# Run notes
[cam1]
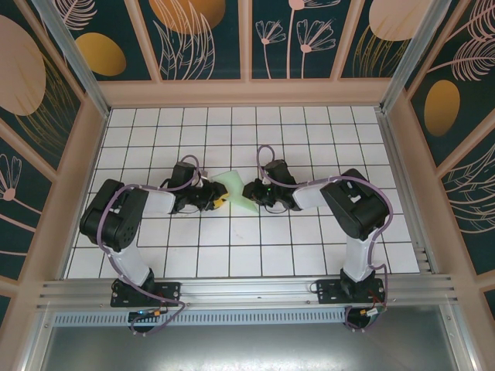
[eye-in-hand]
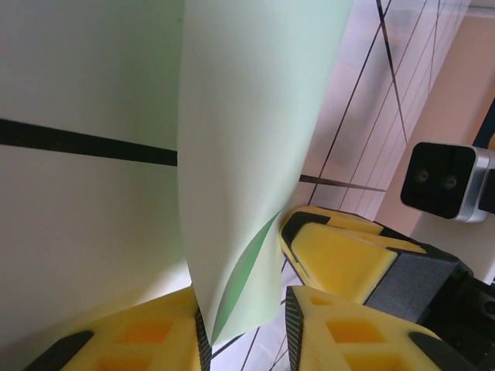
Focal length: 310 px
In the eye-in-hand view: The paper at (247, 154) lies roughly 4.4 centimetres from the fingertips.
